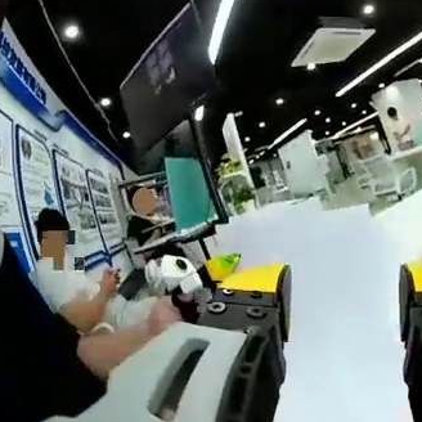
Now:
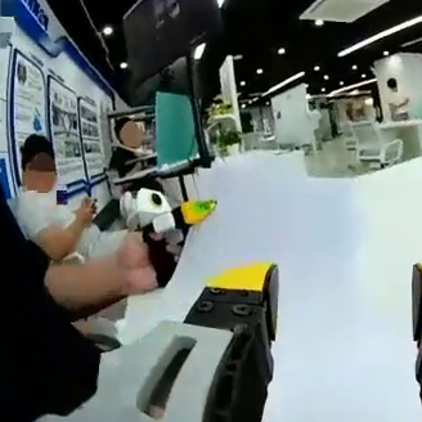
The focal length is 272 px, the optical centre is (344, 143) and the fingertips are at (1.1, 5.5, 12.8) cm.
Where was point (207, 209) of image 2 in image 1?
[232, 263]
